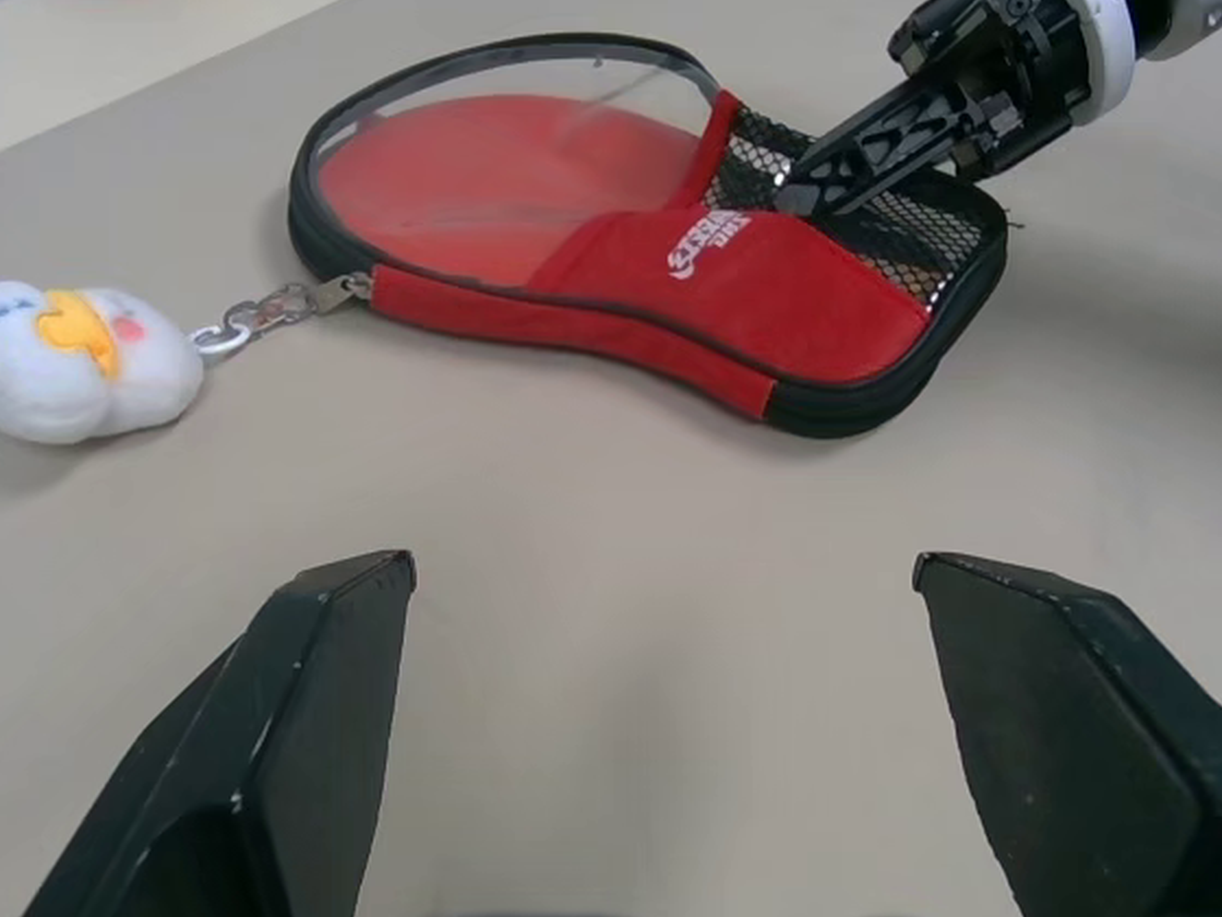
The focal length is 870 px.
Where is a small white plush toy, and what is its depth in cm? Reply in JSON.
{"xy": [46, 365], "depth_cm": 22.9}
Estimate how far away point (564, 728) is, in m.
0.193
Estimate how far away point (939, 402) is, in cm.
27.0
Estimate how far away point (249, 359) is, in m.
0.285
